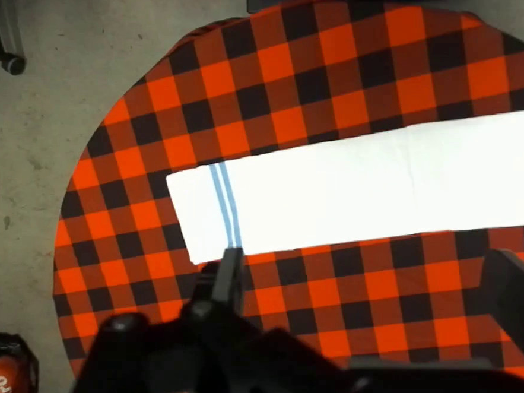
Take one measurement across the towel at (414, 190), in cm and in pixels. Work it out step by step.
Real size ≈ 13.7 cm
Edges: (408, 127), (419, 232)
Size in pixels = √((419 - 408)² + (232 - 127)²) = 106 px
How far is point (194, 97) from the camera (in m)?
0.593
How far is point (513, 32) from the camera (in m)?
1.099
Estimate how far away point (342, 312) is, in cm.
62.7
